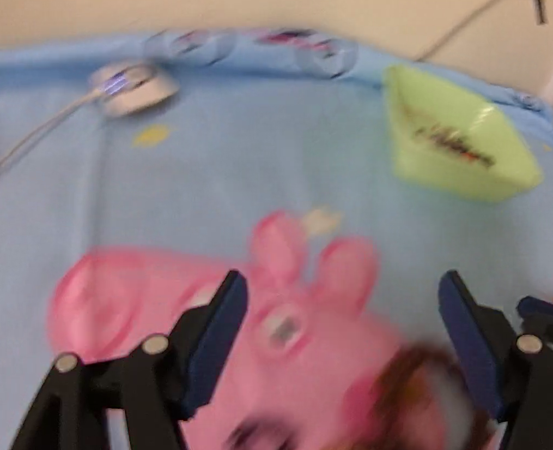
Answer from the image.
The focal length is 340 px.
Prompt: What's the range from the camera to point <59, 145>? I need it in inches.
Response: 9.4

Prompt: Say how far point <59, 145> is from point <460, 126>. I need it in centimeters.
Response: 45.6

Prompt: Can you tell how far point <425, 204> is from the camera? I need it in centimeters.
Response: 28.5

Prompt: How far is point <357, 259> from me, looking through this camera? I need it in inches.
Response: 9.3

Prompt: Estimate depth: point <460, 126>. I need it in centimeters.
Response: 37.9

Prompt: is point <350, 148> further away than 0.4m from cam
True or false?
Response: False.

